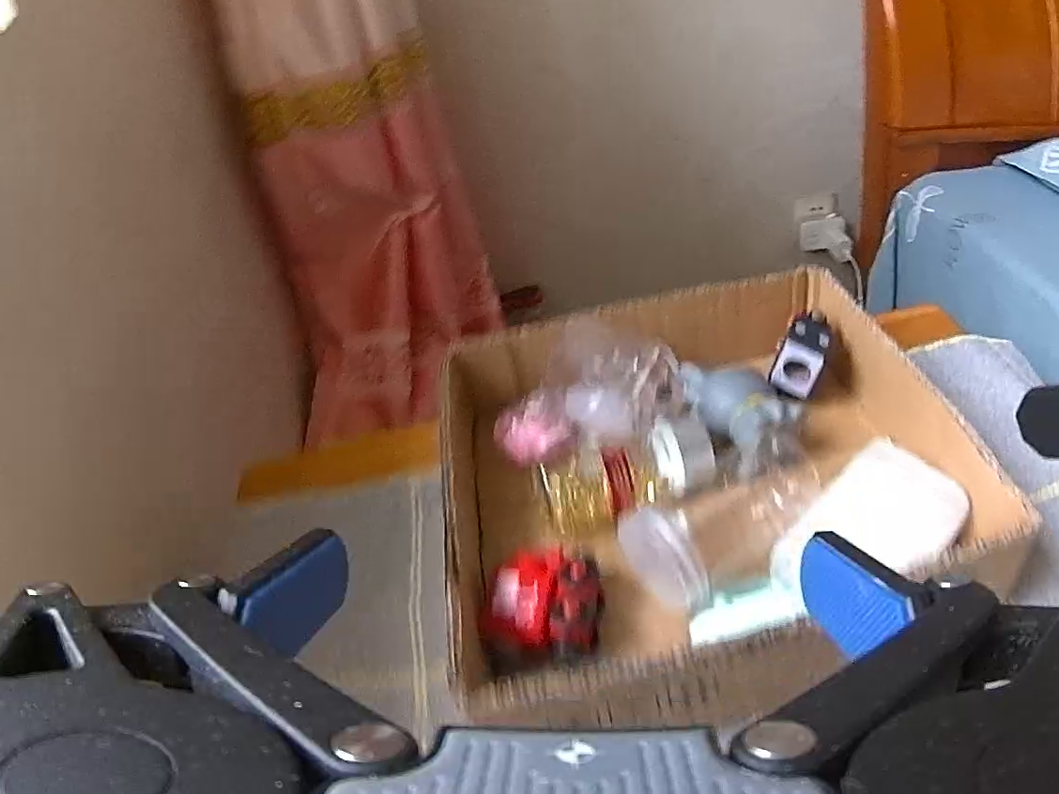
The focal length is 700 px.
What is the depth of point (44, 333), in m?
0.34
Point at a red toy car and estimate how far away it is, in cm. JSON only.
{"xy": [547, 590], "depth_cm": 30.2}
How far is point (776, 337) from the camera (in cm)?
46.9
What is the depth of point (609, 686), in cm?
23.4
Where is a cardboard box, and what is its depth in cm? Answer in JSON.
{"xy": [641, 679], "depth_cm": 23.6}
